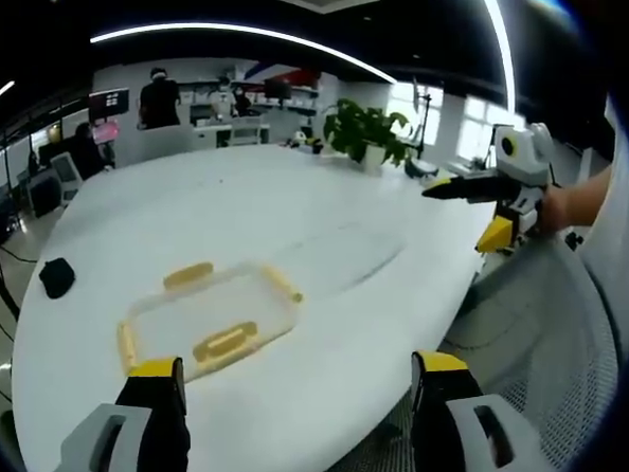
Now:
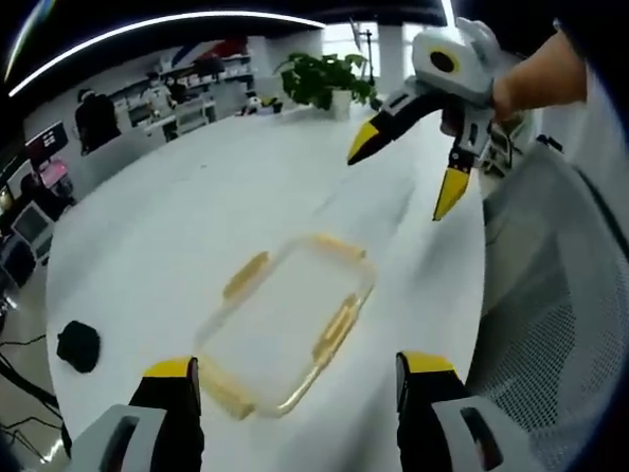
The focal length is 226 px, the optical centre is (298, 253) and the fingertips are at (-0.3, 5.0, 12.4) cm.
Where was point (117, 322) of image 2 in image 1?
[92, 271]
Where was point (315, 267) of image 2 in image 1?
[251, 293]
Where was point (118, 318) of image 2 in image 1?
[94, 269]
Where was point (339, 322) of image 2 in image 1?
[227, 339]
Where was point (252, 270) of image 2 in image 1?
[195, 274]
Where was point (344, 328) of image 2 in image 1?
[237, 350]
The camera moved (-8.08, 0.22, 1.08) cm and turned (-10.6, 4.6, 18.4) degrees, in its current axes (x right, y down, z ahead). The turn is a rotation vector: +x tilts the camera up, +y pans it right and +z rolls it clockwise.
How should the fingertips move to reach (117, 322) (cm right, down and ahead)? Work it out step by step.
Match in image 1: (92, 271)
Lens distortion: too large to triangulate
Estimated depth: about 20.6 cm
Right of the camera: about -22.9 cm
Down from the camera: about 8.6 cm
Offset = (right, down, depth) - fingertips = (-22.9, 8.6, 20.6) - (-0.3, 5.0, 12.4) = (-22.6, 3.6, 8.2) cm
Is that point where the fingertips would close? no
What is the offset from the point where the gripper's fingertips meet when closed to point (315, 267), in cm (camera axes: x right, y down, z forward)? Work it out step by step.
Match in image 1: (251, 293)
Lens distortion: small
Corrected for the turn = (251, 293) rotated by (10.6, -4.6, -18.4) degrees = (242, 267)
Disparity in x = 242 - 315 = -73 px
Pixels from centre = 242 - 298 = -56 px
Depth = (focal length * move right - pixels from centre * move ahead) / disparity = (226 * (-8.08) - (-56) * 1.08) / (-73) = (-1826.08 - (-60.48)) / (-73) = -1765.6 / (-73) = 24.2 cm
Right of the camera = (x - centre x) * depth / focal length = (315 - 298) * 24.2 / 226 = 1.8 cm
Down from the camera = (y - centre y) * depth / focal length = (267 - 253) * 24.2 / 226 = 1.5 cm
Offset = (right, down, depth) - fingertips = (1.8, 1.5, 24.2) - (-0.3, 5.0, 12.4) = (2.1, -3.5, 11.8) cm
Is that point where the fingertips would close? no
